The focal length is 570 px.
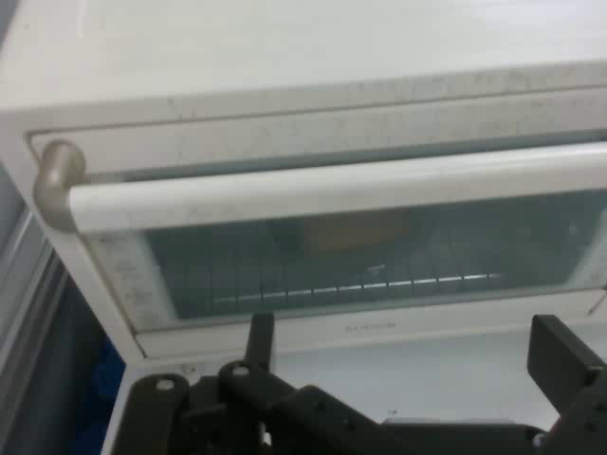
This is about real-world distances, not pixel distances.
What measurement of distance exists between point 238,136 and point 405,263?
0.194m

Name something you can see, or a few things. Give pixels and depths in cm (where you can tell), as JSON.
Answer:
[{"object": "handle", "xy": [332, 185], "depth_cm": 27.8}, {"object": "oven door", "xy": [360, 257]}]

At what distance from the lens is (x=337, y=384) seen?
0.511 m

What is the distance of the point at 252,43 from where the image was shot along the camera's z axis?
0.309 meters

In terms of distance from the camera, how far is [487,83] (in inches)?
11.78

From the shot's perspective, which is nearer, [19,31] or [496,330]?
[19,31]

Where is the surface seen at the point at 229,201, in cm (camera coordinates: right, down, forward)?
(-3.6, -1.2, 27.7)

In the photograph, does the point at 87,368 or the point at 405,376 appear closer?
the point at 405,376

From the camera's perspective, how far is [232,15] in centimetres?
32.3

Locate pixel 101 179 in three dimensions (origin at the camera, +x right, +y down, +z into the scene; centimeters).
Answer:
(-11.1, -2.6, 31.7)

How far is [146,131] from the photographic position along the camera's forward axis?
300 millimetres

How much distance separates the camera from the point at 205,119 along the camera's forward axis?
298mm

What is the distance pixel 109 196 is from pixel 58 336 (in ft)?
1.514

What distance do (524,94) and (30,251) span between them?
52.8 centimetres

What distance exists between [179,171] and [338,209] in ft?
0.312

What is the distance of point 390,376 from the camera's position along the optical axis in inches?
20.20

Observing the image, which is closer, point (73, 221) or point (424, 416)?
point (73, 221)

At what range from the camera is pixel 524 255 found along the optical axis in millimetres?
448
